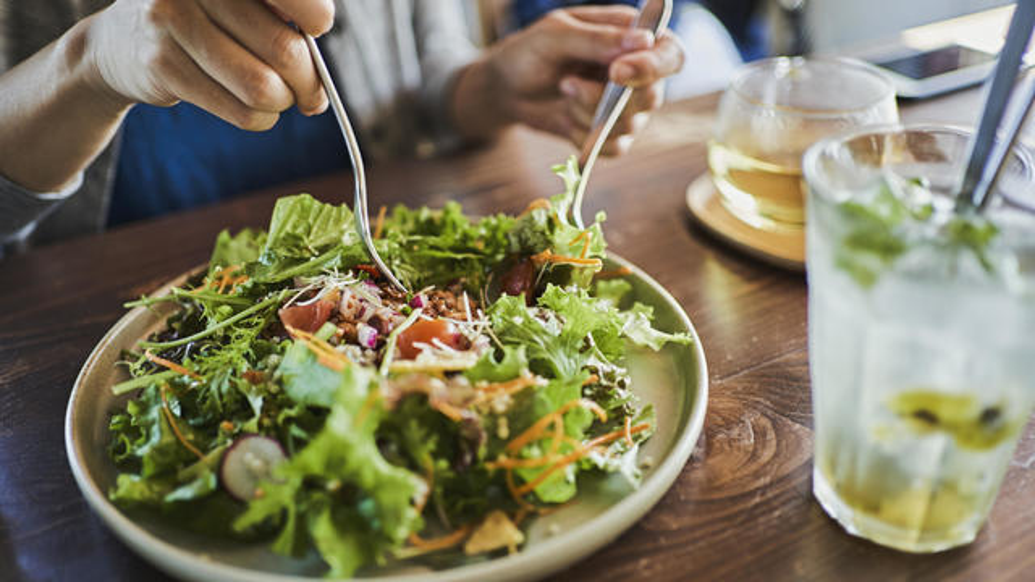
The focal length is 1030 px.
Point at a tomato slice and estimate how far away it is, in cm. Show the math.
Position in the image: (429, 337)
Edges: (397, 341), (461, 333)
Span in pixels = √((461 - 397)² + (341 - 333)²) = 64 px
Actual span ≈ 2.5 cm
Distance = focal length · actual span / span in pixels = 1030 · 2.5 / 64 = 40.2 cm
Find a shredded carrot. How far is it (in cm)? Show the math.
Position in the image: (578, 456)
Edges: (516, 490), (646, 422)
Span in pixels = √((646 - 516)² + (490 - 422)²) = 147 px
Actual span ≈ 4.9 cm
Distance = focal length · actual span / span in pixels = 1030 · 4.9 / 147 = 34.3 cm
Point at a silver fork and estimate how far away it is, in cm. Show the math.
Position in the image: (356, 164)
Edges: (308, 34), (401, 290)
Span in pixels = √((401 - 308)² + (290 - 34)²) = 272 px
Actual span ≈ 11.6 cm
Distance = focal length · actual span / span in pixels = 1030 · 11.6 / 272 = 43.9 cm
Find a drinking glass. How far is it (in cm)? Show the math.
Position in the image: (788, 130)
Edges: (720, 198), (856, 60)
Span in pixels = √((856 - 720)² + (198 - 60)²) = 194 px
Actual span ≈ 9.7 cm
Distance = focal length · actual span / span in pixels = 1030 · 9.7 / 194 = 51.5 cm
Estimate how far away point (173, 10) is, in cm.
41.0
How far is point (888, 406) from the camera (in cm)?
31.3
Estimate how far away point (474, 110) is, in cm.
70.2
